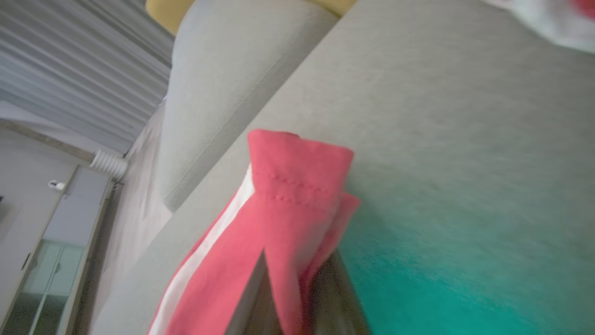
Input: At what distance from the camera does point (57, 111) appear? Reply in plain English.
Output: In camera coordinates, point (57, 111) has a depth of 2.866 metres.
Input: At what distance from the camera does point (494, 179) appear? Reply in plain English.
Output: In camera coordinates, point (494, 179) has a depth of 0.095 metres.
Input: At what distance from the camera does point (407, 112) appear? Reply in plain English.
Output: In camera coordinates, point (407, 112) has a depth of 0.133 metres.
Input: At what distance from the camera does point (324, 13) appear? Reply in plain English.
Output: In camera coordinates, point (324, 13) has a depth of 0.415 metres.
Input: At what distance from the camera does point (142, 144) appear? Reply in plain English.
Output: In camera coordinates, point (142, 144) has a depth of 2.919 metres.
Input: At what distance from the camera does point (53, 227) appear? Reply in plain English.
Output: In camera coordinates, point (53, 227) has a depth of 1.819 metres.
